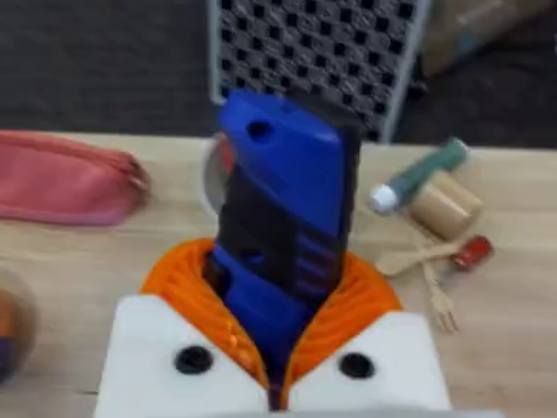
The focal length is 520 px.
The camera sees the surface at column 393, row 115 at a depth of 1.509 metres.
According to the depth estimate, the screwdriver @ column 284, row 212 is 0.164 metres from the camera.
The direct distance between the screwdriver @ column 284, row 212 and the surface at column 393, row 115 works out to 1.409 metres.
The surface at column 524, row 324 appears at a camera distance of 0.557 metres.
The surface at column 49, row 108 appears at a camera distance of 1.878 metres.
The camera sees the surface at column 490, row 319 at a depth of 0.558 metres.
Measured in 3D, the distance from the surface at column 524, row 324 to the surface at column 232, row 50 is 1.261 metres.
